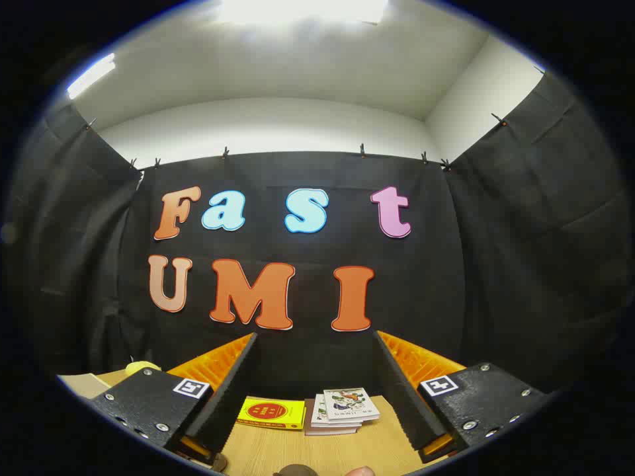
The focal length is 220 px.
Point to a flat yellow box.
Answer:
[271, 413]

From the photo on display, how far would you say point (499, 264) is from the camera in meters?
0.54

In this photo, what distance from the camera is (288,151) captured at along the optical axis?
41.63 inches

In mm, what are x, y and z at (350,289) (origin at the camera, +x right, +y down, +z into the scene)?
(126, 220, 788)

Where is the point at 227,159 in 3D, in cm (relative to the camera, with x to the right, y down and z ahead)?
(-47.8, -48.8, 102.7)

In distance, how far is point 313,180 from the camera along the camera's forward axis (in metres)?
0.92

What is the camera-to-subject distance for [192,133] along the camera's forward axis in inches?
51.63

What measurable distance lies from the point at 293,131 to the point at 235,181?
729 millimetres

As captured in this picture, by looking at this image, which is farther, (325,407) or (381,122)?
(381,122)

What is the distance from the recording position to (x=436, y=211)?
0.80m

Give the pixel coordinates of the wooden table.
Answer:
(309, 449)

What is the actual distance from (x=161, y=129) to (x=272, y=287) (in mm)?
1932

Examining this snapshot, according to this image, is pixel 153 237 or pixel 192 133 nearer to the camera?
pixel 153 237

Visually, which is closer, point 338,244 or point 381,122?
point 338,244

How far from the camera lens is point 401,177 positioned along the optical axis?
88.4cm

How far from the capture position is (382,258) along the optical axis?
31.72 inches

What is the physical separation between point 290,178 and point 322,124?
0.84m

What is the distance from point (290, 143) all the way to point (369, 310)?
4.113 ft

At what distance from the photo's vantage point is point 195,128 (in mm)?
1334
